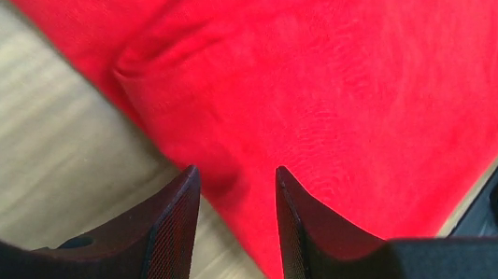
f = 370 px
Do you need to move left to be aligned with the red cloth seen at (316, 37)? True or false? False.
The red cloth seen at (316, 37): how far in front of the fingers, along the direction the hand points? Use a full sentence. Along the gripper's pointing direction, the red cloth seen at (316, 37) lies ahead of the fingertips by 0.066 metres.
